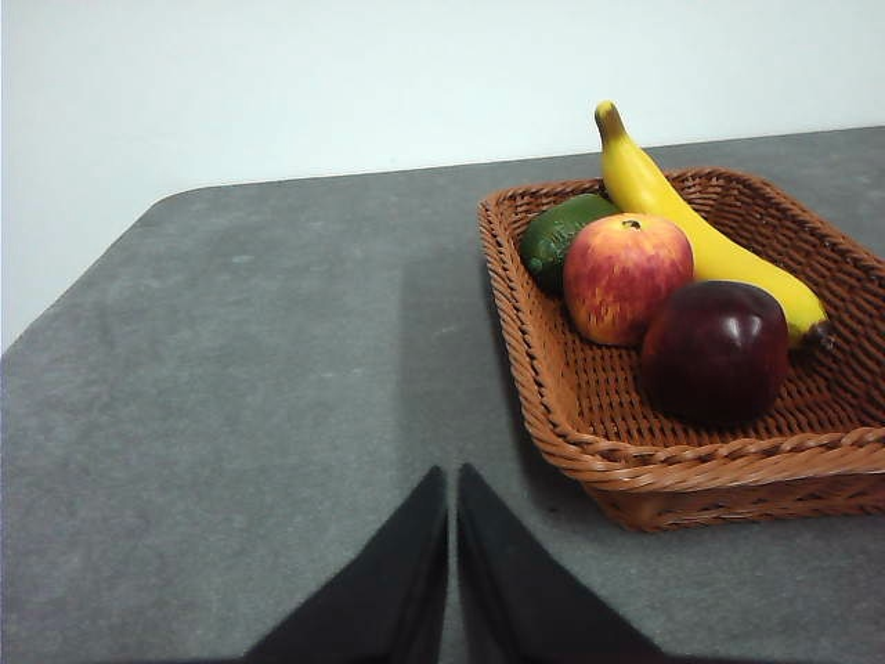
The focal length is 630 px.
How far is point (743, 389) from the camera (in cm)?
27.0
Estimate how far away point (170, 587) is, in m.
0.25
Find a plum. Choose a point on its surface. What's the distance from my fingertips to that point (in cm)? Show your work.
Where the fingertips would meet: pixel (457, 483), depth: about 12.3 cm
Plum: pixel (714, 363), depth: about 26.7 cm
Forward = object depth - fingertip depth = 26.7 - 12.3 = 14.4 cm
Right of the fingertips: about 11.0 cm
Down from the fingertips: about -1.7 cm
Total distance = sqrt(forward^2 + right^2 + down^2) = sqrt(14.4^2 + 11.0^2 + (-1.7)^2) = 18.2 cm
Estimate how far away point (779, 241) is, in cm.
38.3
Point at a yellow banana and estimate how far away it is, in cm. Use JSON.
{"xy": [638, 187], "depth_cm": 40.0}
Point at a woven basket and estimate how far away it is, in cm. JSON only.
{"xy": [809, 459], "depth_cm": 20.5}
